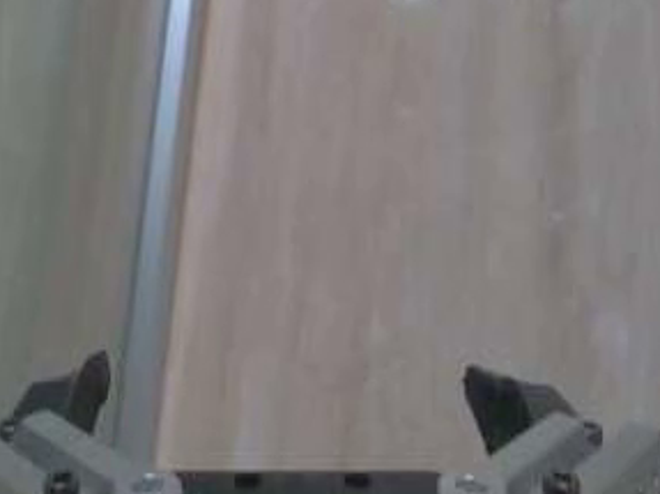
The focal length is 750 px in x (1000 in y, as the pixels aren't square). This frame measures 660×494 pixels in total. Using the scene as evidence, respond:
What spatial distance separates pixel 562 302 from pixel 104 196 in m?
0.373

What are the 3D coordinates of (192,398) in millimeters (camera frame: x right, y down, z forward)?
(-114, 90, 590)

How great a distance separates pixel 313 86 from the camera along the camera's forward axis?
24.88 inches

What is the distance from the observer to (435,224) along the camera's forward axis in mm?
611

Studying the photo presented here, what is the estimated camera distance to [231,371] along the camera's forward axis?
593 mm

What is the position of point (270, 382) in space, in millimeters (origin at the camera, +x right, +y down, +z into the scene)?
(-51, 80, 591)

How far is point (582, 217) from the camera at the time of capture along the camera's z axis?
0.611 m

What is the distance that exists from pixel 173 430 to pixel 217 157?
0.565 feet

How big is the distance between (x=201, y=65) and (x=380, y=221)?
18.8 cm

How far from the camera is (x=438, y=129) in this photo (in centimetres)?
62.5

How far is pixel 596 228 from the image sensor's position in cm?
60.9

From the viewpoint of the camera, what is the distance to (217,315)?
1.971 ft

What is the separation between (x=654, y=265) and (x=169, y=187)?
39.2 cm

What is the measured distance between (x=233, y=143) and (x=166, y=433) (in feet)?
0.613

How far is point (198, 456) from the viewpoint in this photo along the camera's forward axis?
0.582 m

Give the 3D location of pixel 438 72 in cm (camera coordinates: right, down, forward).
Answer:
(8.8, -11.2, 63.3)

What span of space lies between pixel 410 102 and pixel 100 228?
0.272m

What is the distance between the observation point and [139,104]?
63.2cm
